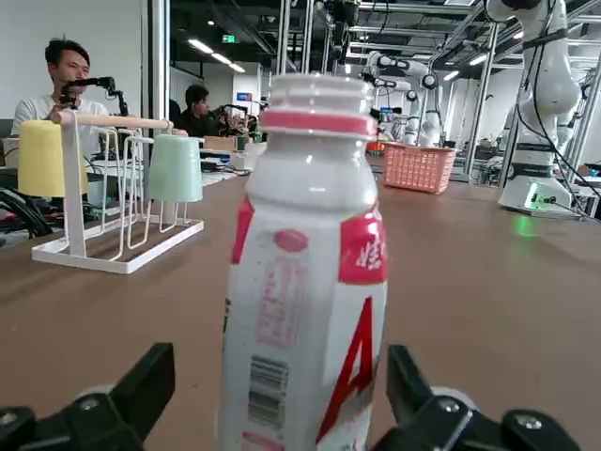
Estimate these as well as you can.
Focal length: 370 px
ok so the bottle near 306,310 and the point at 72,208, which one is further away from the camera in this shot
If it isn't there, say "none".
the point at 72,208

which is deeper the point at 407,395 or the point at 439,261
the point at 439,261

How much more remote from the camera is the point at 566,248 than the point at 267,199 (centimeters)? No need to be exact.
61 centimeters

